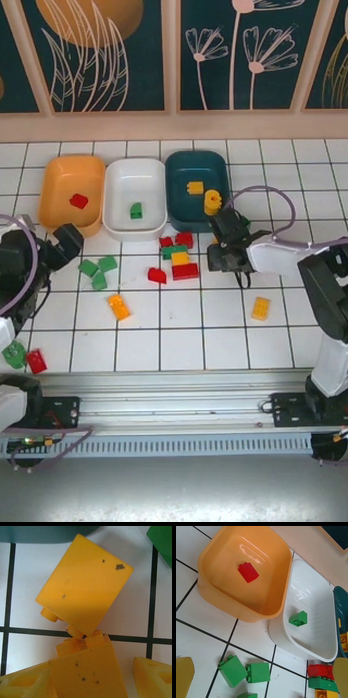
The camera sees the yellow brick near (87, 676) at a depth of 2.6 in.
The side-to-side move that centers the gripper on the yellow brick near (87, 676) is 0.2 in left.
